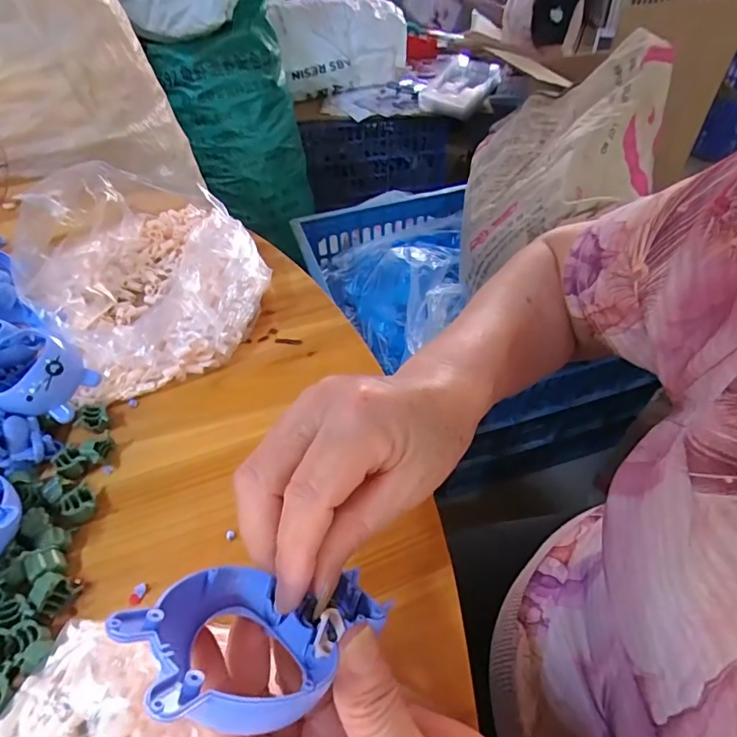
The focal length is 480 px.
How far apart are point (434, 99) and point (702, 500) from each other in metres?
1.725

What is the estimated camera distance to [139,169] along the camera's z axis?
743mm

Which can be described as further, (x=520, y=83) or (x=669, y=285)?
(x=520, y=83)

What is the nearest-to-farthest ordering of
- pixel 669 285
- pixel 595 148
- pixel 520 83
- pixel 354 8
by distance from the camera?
1. pixel 669 285
2. pixel 595 148
3. pixel 520 83
4. pixel 354 8

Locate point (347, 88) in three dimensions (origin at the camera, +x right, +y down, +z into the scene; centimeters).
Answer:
(-8.4, -108.0, 186.7)

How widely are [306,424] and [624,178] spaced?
901 mm

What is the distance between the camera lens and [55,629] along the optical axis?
240mm

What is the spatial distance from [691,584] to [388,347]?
2.672 ft

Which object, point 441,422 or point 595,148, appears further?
point 595,148

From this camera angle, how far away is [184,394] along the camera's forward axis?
35.0 cm

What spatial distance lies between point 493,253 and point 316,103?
1.224 meters

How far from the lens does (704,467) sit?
0.208 metres

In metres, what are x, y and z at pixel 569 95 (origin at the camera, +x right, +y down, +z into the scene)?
(0.437, -0.596, 1.065)

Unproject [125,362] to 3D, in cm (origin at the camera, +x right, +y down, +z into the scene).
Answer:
(-17.3, -0.4, 34.1)

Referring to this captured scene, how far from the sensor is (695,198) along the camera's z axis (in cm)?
24.1

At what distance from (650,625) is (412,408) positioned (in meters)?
0.158

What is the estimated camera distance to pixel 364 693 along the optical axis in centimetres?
15.7

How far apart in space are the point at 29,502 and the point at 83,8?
70.0cm

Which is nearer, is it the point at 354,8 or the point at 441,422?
the point at 441,422

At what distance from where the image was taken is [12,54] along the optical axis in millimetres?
606

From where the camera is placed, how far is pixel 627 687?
0.839ft

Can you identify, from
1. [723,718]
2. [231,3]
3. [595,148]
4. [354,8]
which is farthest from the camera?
[354,8]

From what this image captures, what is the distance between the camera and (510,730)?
0.992 feet
